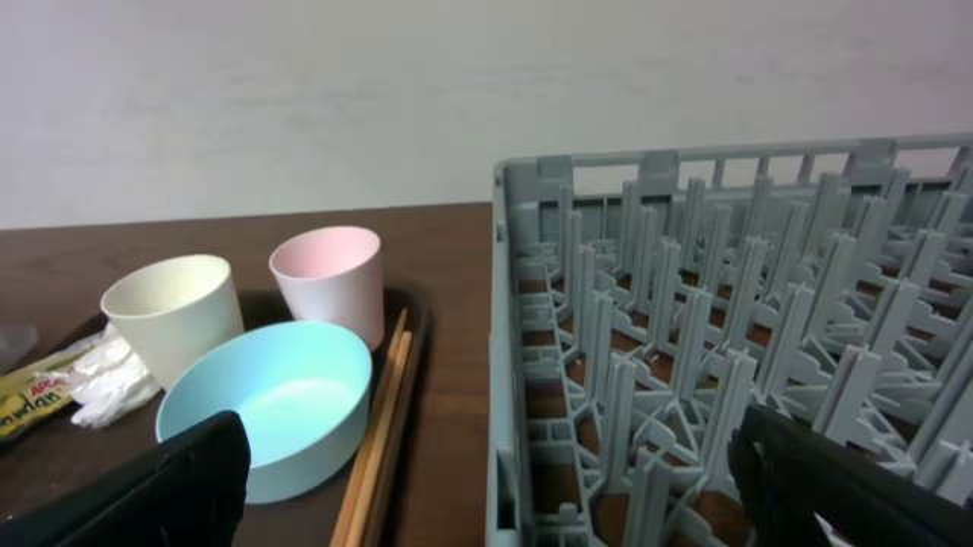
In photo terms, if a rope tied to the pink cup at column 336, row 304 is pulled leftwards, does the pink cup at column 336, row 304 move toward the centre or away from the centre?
away from the centre
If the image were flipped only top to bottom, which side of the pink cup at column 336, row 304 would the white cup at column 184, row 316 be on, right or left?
left
